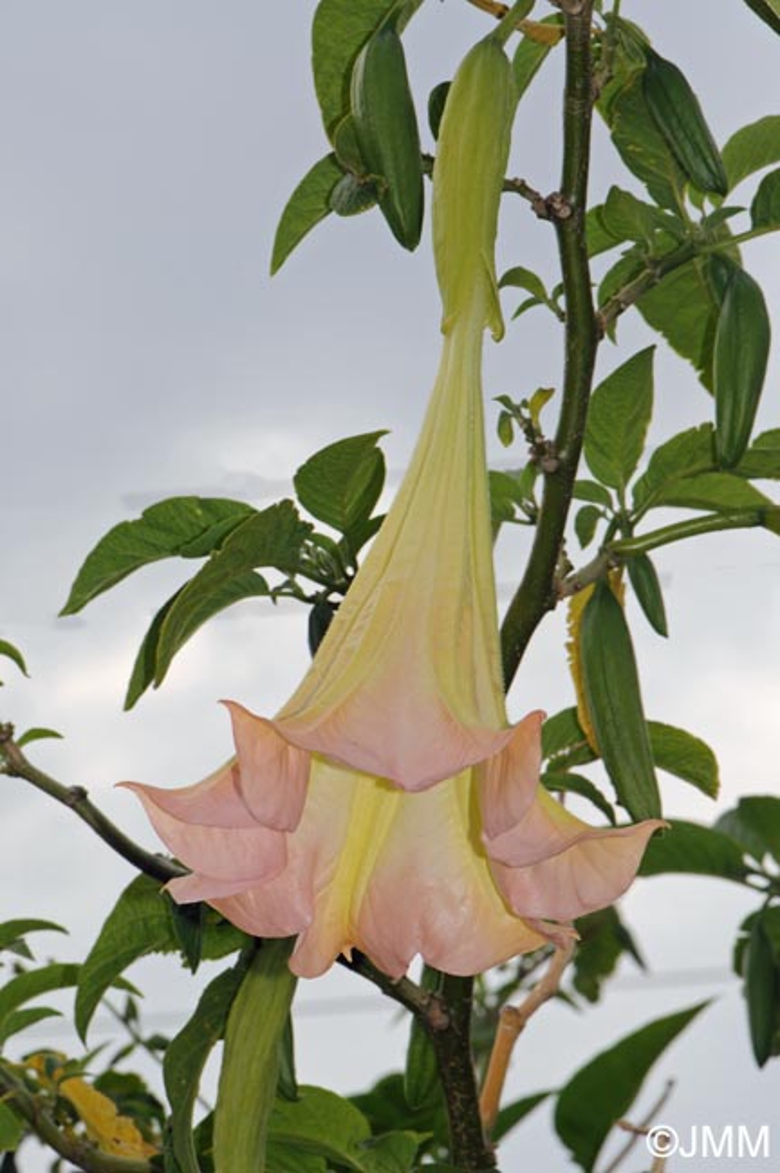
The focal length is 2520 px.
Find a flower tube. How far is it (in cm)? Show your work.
Pixel: (410, 688)
Edge pixels: (374, 962), (497, 46)
Size in the image = √((497 - 374)² + (962 - 46)²) = 924 px
Actual size ≈ 29.5 cm
Depth = focal length × actual size / size in the image = 2520 × 29.5 / 924 = 80.5 cm
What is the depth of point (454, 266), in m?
0.858
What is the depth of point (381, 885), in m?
0.815
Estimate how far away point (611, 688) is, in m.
1.009
